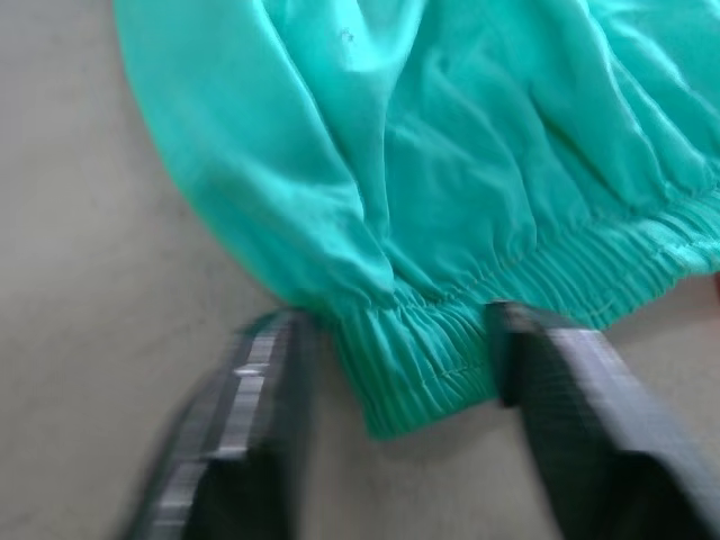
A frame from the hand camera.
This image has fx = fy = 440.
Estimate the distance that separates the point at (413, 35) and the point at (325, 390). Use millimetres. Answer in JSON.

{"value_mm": 110}

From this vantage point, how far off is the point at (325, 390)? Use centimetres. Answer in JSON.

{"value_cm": 9.5}

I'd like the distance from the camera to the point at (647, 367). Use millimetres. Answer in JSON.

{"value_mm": 105}

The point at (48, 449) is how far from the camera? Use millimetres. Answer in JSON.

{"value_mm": 93}

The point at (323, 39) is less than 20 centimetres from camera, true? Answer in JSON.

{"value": true}

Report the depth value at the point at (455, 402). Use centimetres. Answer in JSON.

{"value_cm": 9.4}

